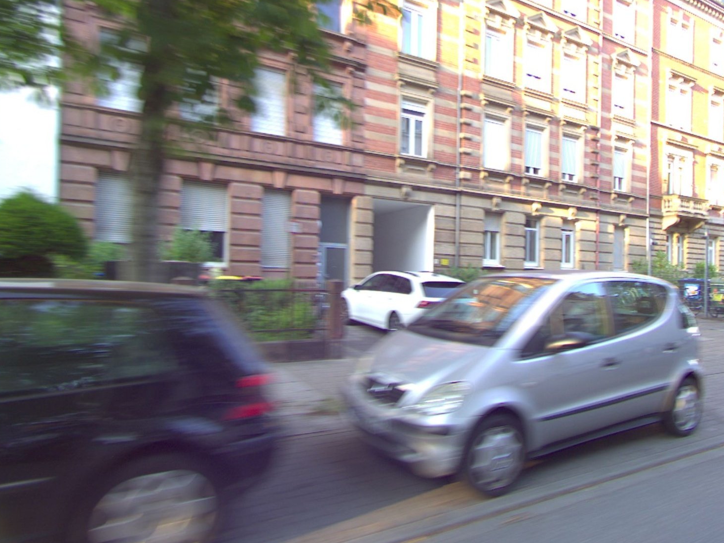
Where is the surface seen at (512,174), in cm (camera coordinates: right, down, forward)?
(609, -377, 1912)

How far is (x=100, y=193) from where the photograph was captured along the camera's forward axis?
13.5 meters

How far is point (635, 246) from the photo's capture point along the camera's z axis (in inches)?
896

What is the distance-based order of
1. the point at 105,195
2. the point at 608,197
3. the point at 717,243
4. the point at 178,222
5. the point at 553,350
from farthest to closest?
the point at 717,243 > the point at 608,197 > the point at 105,195 > the point at 178,222 > the point at 553,350

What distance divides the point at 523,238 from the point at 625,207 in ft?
22.1

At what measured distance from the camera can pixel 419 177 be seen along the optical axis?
56.9 ft

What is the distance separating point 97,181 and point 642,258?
74.6 feet

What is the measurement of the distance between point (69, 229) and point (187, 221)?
645 cm

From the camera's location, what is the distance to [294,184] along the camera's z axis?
1534 centimetres

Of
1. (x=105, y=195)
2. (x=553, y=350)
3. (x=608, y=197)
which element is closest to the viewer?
(x=553, y=350)

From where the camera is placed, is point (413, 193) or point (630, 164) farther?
point (630, 164)

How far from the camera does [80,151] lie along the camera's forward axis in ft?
42.5

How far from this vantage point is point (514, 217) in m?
19.1

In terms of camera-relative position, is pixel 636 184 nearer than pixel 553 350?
No

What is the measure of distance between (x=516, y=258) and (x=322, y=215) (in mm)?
8221

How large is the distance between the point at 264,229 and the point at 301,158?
246 centimetres

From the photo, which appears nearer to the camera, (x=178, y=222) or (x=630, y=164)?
(x=178, y=222)

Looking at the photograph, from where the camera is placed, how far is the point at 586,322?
171 inches

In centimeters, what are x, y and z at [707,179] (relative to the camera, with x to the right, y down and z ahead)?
(1961, -504, 2588)

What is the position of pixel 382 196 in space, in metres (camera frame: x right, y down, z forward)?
(0.74, -2.49, 16.86)

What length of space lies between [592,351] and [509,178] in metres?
16.2

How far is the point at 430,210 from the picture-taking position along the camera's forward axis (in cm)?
1763

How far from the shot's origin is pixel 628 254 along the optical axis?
73.7 feet
